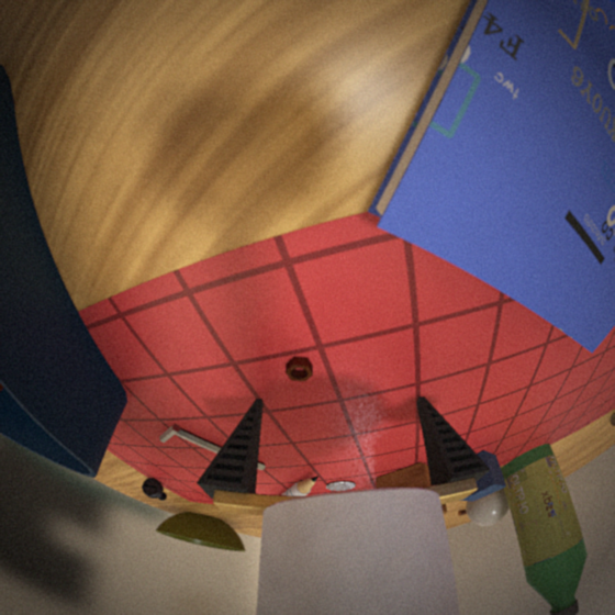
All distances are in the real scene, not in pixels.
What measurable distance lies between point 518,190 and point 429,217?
2.8cm

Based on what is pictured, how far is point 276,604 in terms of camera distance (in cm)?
4.4

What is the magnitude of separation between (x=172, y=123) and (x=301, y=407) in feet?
0.418

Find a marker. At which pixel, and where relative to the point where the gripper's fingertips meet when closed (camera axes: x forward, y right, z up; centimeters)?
(301,488), offset (6.0, -2.1, -9.4)

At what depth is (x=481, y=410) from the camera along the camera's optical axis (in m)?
0.139

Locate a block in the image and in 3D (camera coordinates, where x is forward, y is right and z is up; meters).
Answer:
[489, 479], at (0.157, 0.140, -0.132)

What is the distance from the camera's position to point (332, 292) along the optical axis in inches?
3.63

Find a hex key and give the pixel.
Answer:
[196,439]

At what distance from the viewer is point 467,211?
0.199 feet

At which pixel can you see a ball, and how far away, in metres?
(488, 509), 0.206 metres

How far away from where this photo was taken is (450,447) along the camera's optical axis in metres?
0.096

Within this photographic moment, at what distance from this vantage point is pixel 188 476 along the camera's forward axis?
21.1 centimetres

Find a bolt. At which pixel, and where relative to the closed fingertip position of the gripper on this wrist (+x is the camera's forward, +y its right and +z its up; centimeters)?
(154, 489), offset (9.5, -17.6, -14.5)

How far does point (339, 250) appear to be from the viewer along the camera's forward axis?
0.083 meters

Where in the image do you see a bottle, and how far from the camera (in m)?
[530,512], 0.155 m

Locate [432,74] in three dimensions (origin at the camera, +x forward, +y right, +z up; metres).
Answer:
(0.051, 0.033, 0.061)

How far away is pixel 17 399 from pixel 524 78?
183mm

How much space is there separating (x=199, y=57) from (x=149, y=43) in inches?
0.69

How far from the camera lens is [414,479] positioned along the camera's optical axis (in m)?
0.171

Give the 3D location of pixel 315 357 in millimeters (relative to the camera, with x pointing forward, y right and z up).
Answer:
(110, 3, -20)
